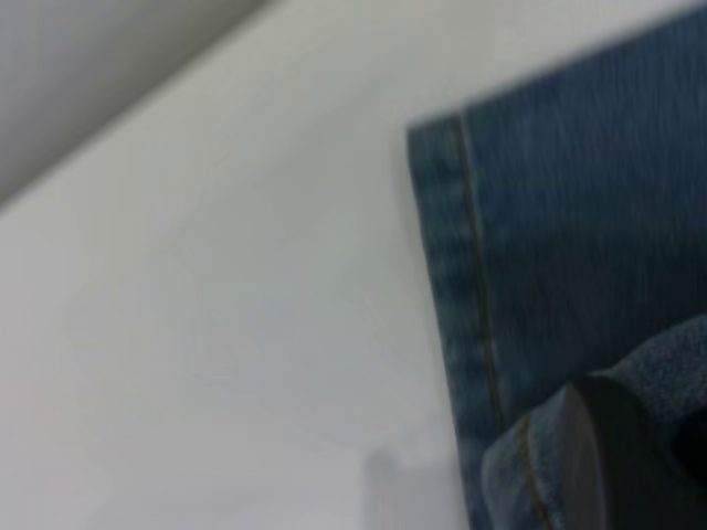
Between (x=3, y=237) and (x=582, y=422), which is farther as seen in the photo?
(x=3, y=237)

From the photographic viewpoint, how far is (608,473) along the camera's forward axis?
93mm

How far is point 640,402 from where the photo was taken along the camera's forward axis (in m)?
0.114

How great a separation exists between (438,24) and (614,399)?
0.134 meters

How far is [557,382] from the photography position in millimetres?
173

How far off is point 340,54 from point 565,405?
5.51 inches

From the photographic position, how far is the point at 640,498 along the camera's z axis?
8.7 centimetres

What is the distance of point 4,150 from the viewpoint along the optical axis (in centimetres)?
27.3

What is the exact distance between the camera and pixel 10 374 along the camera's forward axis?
227mm

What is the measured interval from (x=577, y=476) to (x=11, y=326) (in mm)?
199

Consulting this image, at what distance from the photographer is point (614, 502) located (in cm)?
8.6

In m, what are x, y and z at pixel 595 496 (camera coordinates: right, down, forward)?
(0.030, 0.029, 0.089)

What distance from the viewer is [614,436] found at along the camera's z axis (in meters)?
0.103

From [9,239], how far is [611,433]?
0.705 ft

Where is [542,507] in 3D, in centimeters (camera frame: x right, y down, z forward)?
(3.2, 4.2, 12.1)

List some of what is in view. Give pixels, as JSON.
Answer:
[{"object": "pants", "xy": [552, 254]}]
